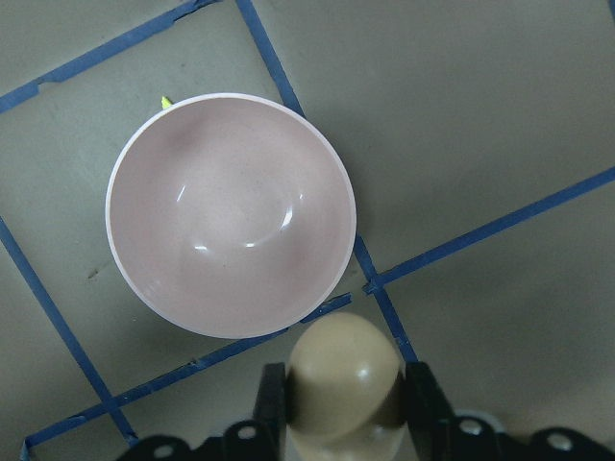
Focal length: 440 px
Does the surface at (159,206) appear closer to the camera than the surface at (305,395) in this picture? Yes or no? No
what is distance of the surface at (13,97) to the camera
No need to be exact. Around 32 cm
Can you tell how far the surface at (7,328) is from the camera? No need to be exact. Around 35 cm
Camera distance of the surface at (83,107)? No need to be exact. Around 32 cm
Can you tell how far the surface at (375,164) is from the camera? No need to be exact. Around 33 cm
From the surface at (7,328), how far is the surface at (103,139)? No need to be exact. Around 17 cm
